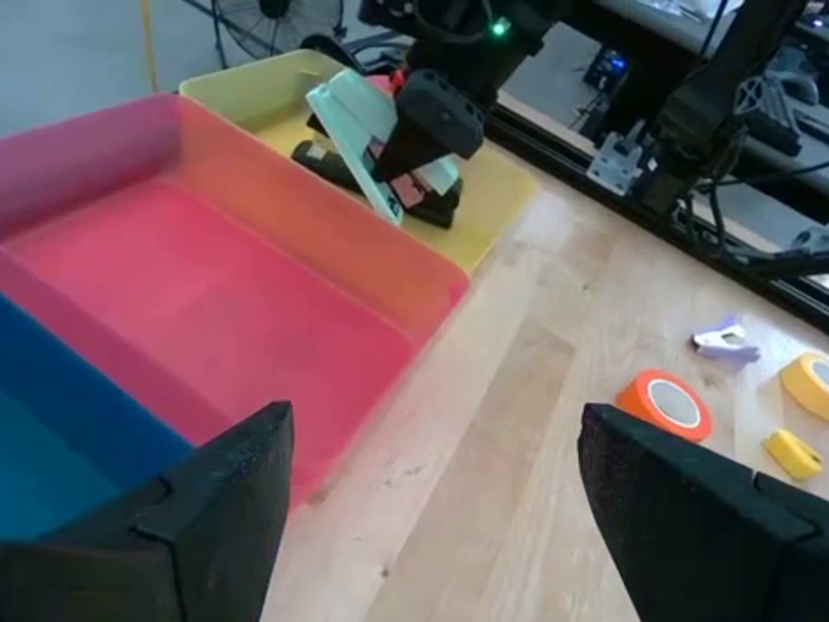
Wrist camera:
(1) gripper to the pale teal stapler at (353,120) move?? left right up down fwd back
Report lengths in cm. A rough figure will do.
Solution: 3 centimeters to the left, 5 centimeters up, 34 centimeters forward
(2) How far forward along the gripper's pointing direction does the yellow bin at (503,207) sit relative to the gripper's fingertips (cm)? A rough figure will do.
Solution: 43 centimeters
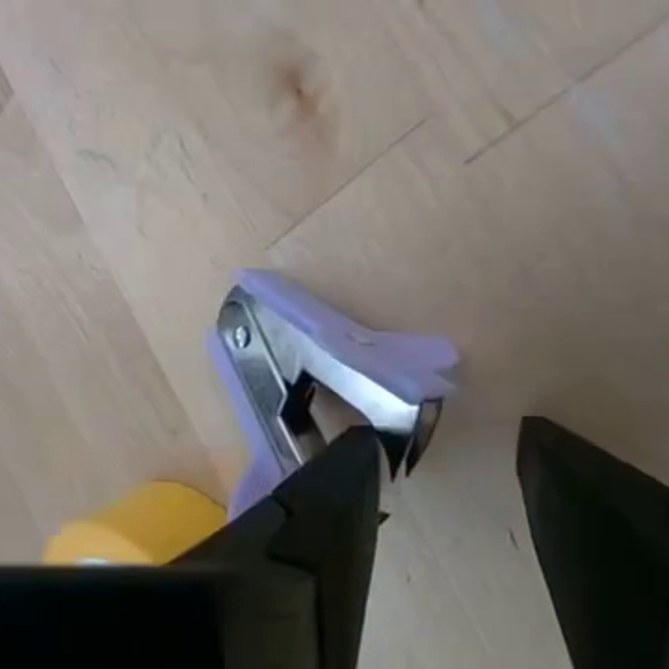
(3) gripper to the lilac stapler remover move?? left right up down fwd back
Report lengths in cm. A rough figure will do.
Solution: 2 centimeters to the left, 1 centimeter up, 1 centimeter forward
